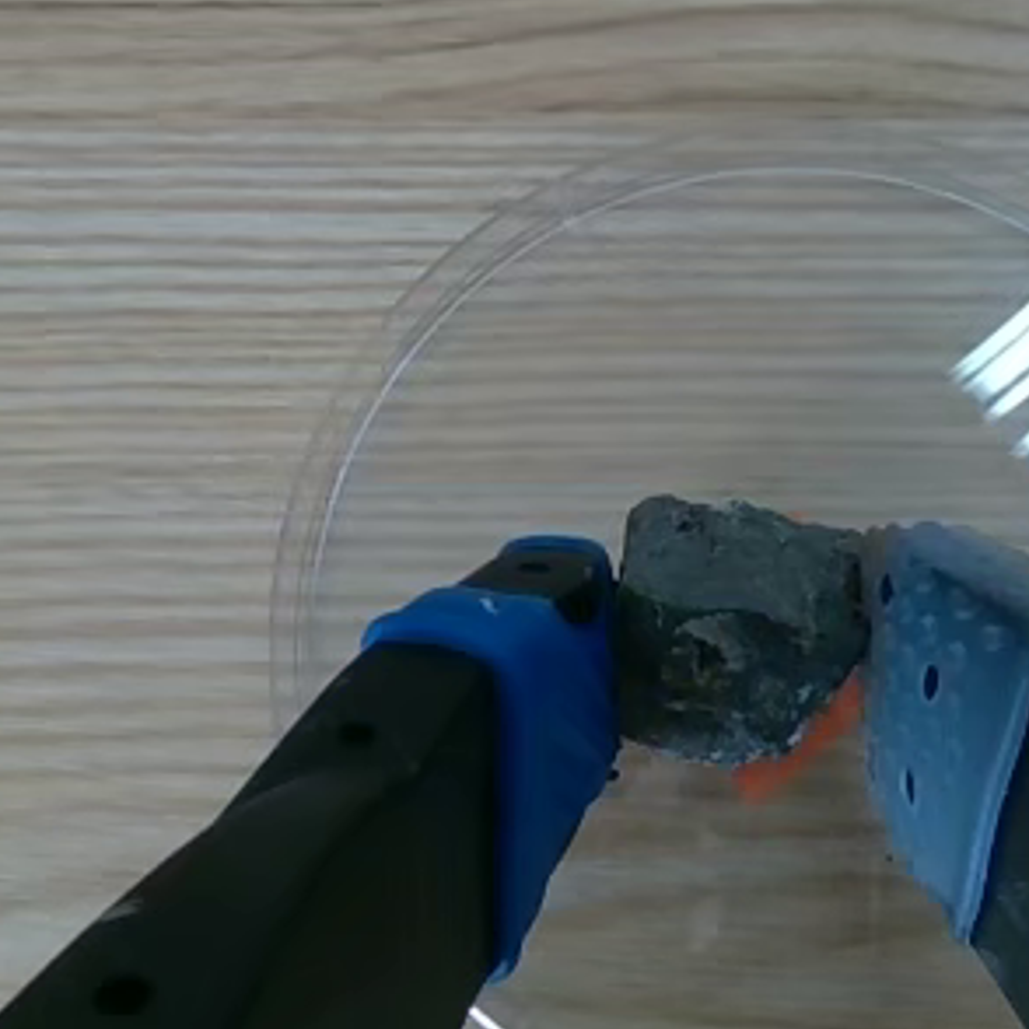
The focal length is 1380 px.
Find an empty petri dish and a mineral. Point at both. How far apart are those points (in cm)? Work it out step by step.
Empty petri dish: at (642, 323), depth: about 13.8 cm
Mineral: at (729, 621), depth: about 13.6 cm
Offset in the image plane: about 3.1 cm
Depth offset = 13.8 - 13.6 = 0.2 cm
Straight-line distance = sqrt(offset in the image plane^2 + depth offset^2) = sqrt(3.1^2 + 0.2^2) = 3.1 cm
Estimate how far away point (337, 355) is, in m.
0.141
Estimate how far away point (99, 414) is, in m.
0.143
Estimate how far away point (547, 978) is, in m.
0.133
